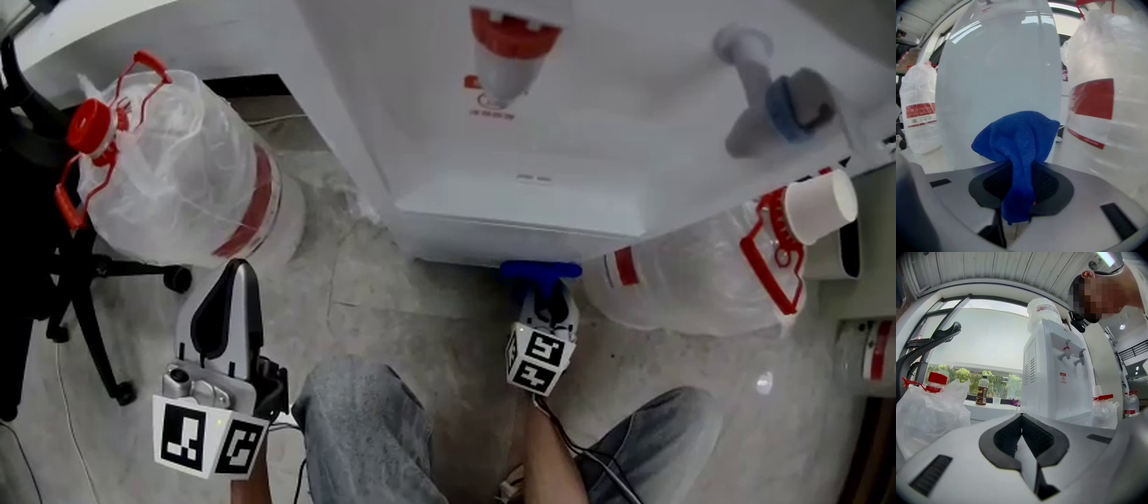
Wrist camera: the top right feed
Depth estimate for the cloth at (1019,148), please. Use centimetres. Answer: Depth: 10.1 cm.
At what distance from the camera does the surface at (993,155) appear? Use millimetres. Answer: 112 mm.
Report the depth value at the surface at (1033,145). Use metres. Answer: Somewhere near 0.101 m.
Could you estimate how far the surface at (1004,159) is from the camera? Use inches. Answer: Looks like 4.2 in.
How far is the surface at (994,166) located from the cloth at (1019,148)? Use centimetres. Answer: Just about 4.0 cm.
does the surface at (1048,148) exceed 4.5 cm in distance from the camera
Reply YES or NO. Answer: YES
